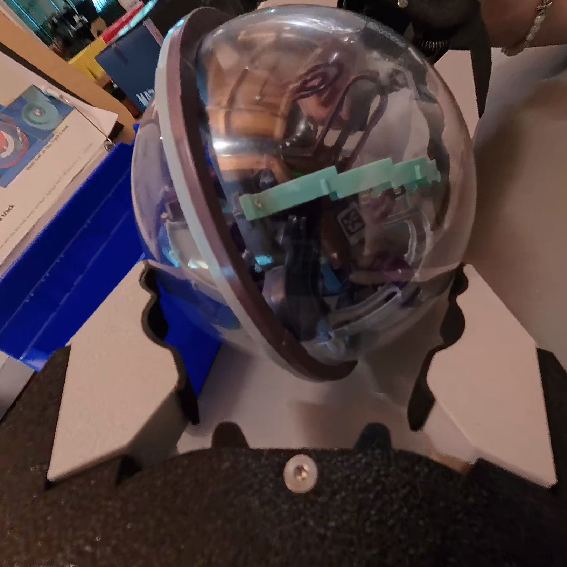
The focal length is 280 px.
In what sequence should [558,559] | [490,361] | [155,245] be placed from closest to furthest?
[558,559], [490,361], [155,245]

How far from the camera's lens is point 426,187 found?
0.307 feet

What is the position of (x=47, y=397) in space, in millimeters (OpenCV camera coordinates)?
(-55, 27, 71)

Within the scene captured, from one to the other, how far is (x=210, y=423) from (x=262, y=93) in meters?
0.21

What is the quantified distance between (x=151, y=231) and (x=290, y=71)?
0.236 feet

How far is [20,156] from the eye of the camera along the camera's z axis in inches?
12.70

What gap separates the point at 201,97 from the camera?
86mm

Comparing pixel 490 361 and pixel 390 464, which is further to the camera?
pixel 490 361

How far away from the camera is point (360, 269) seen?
0.09m

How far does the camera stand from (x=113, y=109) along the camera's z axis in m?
0.38

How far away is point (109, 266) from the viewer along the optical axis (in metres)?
0.35

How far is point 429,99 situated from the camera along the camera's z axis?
0.10 metres

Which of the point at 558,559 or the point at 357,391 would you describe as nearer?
the point at 558,559

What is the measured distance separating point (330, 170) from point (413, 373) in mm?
135

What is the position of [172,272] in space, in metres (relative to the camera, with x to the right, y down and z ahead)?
(-0.039, -0.004, 0.104)

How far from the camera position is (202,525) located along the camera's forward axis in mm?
45

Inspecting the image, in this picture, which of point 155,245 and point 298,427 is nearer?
point 155,245

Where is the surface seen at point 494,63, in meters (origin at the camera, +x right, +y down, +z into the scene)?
(0.212, -0.221, 0.265)

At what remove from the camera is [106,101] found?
1.240ft

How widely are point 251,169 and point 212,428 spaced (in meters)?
0.19

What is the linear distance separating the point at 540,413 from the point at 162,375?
9.0 cm

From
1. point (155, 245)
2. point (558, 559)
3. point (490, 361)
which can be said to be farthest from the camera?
point (155, 245)

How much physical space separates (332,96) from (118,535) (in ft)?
0.39
